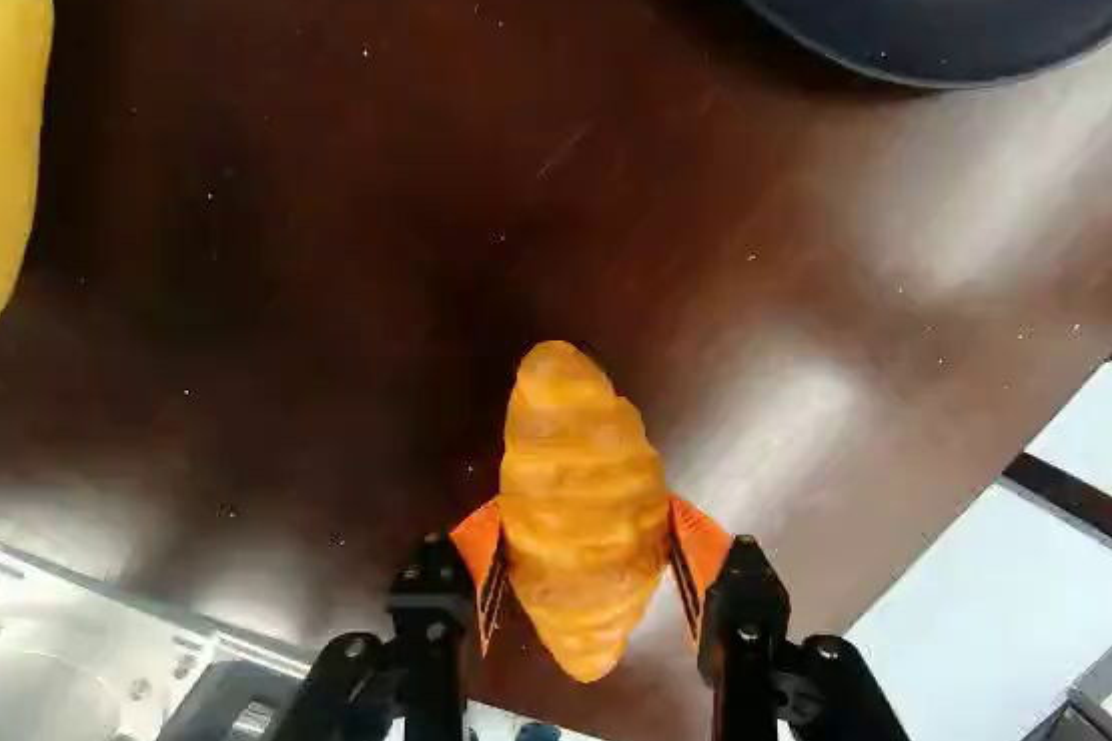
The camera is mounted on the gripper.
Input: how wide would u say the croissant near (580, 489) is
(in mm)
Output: It measures about 58 mm.
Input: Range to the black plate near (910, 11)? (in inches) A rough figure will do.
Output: The black plate near (910, 11) sits about 6 in away.
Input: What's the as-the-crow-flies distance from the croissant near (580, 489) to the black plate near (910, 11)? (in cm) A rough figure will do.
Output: It's about 18 cm.
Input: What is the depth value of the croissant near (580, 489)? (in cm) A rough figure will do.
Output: It's roughly 16 cm from the lens.
